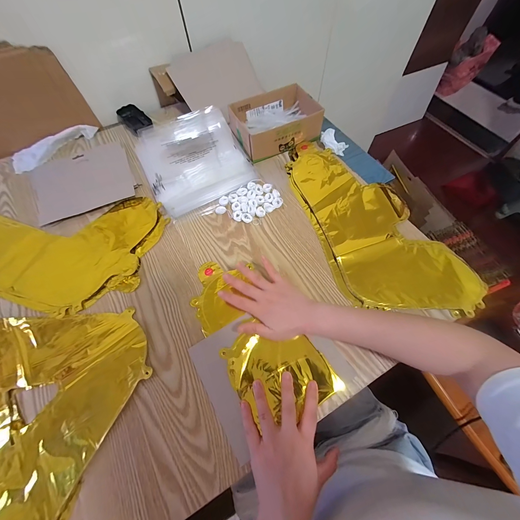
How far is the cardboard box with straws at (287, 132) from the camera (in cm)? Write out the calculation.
Edges: (234, 136), (322, 106)
Physical span ≈ 22.0 cm
Span in the image = √((322 − 234)² + (136 − 106)²) = 93 px
Focal length ≈ 230 px
Depth = focal length × physical span / span in the image = 230 × 22.0 / 93 = 54.4 cm
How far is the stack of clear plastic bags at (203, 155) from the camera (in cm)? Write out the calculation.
Edges: (151, 188), (240, 148)
Physical span ≈ 22.6 cm
Span in the image = √((240 − 151)² + (188 − 148)²) = 98 px
Depth = focal length × physical span / span in the image = 230 × 22.6 / 98 = 53.0 cm
